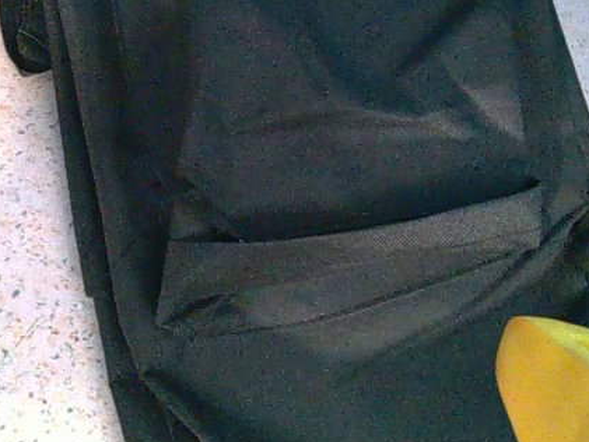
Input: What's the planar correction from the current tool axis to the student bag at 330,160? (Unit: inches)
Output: Right 1.9 in / down 1.8 in.
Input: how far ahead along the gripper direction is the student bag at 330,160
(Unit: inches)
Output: 6.0 in.
